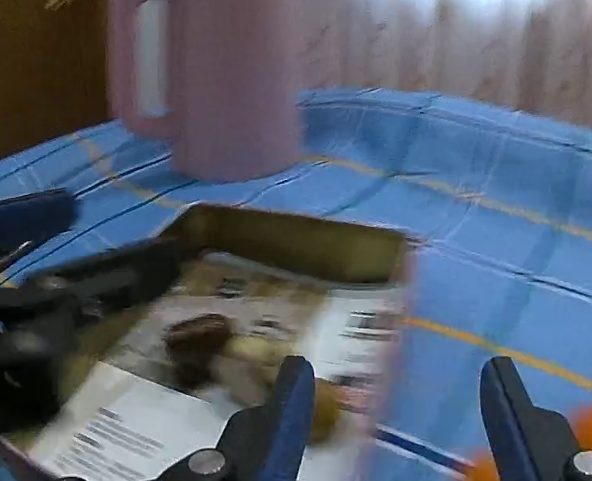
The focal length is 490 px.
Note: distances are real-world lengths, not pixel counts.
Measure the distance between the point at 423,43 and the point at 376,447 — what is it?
3.736ft

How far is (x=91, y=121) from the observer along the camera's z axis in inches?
42.26

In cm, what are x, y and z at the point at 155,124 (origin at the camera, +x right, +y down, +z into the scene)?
(-13.6, -10.8, 44.0)

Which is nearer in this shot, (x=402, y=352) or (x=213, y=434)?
(x=213, y=434)

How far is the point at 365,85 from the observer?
1.104 m

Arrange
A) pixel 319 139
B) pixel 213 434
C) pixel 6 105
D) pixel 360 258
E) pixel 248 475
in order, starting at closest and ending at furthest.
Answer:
pixel 248 475 < pixel 213 434 < pixel 360 258 < pixel 319 139 < pixel 6 105

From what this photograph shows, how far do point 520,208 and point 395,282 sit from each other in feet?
0.510

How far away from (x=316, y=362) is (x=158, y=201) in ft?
0.796

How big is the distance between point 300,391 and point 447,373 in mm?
143

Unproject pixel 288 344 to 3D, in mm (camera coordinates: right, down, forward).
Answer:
(-4, 47, 216)

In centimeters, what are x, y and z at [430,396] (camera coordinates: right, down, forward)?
(6.3, 7.6, 21.8)

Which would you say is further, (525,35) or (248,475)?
(525,35)

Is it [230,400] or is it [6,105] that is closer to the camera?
[230,400]

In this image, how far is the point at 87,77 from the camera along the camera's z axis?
3.348 feet

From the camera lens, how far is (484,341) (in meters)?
0.246

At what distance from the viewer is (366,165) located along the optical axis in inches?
18.07

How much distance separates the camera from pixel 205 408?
221 millimetres

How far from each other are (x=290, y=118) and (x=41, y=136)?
81.8 cm

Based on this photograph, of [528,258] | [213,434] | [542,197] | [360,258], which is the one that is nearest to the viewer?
[213,434]

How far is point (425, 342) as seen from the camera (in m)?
0.251

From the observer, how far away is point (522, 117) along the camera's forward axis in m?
0.410

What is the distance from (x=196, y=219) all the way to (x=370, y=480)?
195mm

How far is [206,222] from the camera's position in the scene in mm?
316
